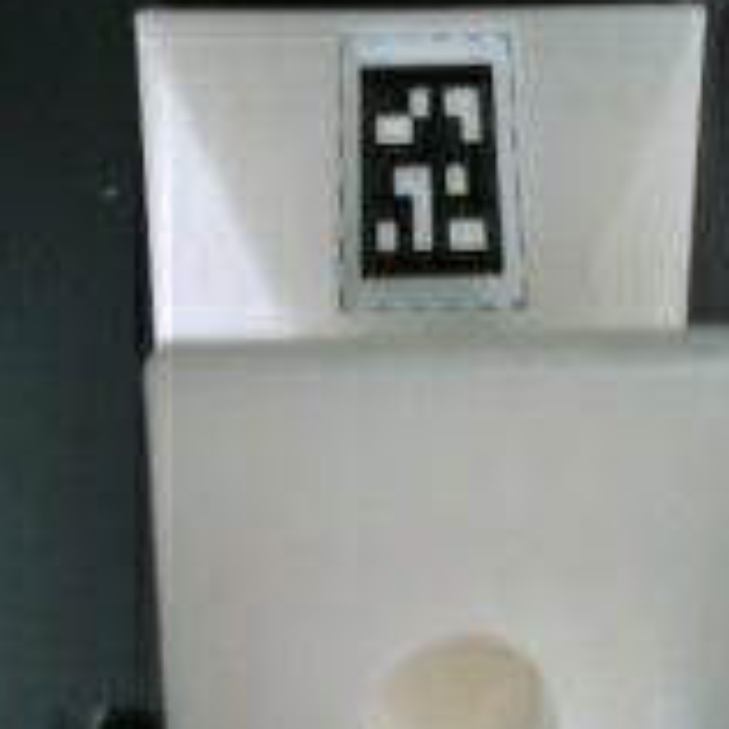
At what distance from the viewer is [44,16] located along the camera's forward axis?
12.4 cm

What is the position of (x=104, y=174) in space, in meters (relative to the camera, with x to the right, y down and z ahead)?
(-0.044, -0.018, 0.128)

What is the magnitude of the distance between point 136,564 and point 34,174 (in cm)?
4.3

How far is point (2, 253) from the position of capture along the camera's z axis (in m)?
0.131

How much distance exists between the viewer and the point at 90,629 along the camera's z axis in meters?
0.141

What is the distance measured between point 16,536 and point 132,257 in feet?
0.124

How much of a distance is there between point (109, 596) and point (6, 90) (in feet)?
0.175

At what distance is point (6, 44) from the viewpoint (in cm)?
12.5

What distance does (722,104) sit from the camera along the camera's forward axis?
0.123m

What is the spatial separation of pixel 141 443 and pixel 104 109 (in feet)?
0.110

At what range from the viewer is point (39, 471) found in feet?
0.449

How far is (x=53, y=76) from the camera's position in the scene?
12.6cm

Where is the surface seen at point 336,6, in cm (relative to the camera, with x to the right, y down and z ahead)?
(-0.5, -3.3, 12.2)

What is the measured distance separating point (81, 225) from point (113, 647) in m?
0.045

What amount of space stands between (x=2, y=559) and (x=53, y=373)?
2.3 centimetres

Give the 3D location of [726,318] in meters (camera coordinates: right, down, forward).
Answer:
(0.065, -0.005, 0.129)

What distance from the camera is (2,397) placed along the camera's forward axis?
0.443ft

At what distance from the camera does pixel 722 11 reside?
0.397 ft
